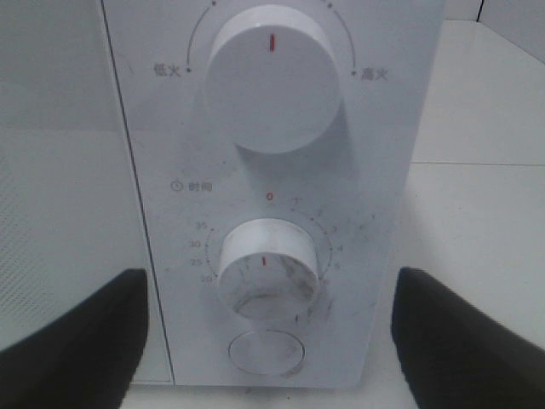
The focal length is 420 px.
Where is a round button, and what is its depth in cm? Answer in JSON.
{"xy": [266, 351], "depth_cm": 20.1}
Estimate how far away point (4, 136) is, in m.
0.140
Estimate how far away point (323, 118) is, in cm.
11.5
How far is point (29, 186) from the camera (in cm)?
15.0
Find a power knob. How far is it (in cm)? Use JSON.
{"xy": [272, 77], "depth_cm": 10.9}
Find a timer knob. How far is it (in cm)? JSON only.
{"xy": [271, 268], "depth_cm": 14.7}
